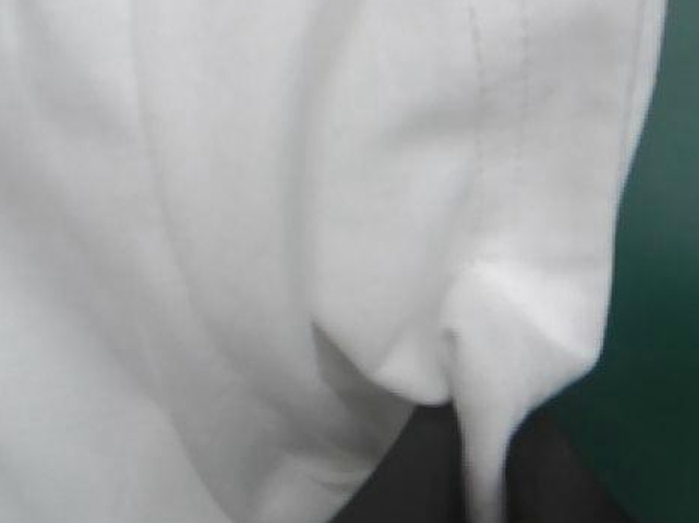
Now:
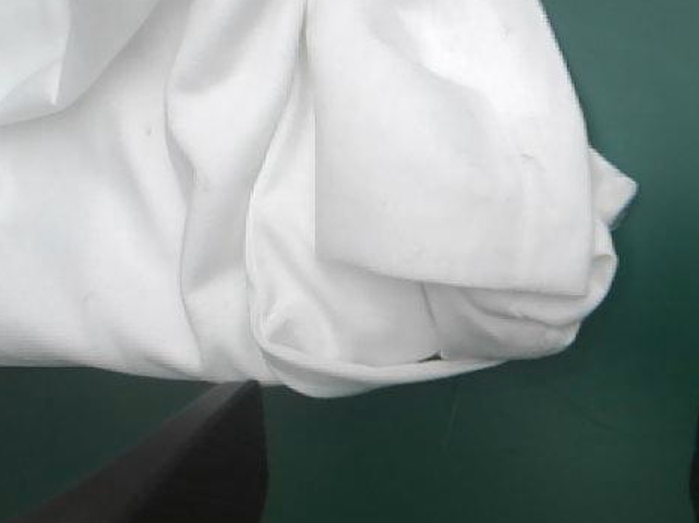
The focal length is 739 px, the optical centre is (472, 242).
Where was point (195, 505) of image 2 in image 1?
on the gripper
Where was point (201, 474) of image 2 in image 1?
on the gripper
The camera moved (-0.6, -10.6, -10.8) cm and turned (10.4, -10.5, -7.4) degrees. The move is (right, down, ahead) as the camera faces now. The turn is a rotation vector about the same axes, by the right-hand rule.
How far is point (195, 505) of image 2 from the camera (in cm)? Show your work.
In image 1: it moves with the camera, so can't triangulate
Depth ≈ 9.5 cm
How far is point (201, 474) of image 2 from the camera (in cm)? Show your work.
In image 1: it moves with the camera, so can't triangulate
Depth ≈ 9.6 cm
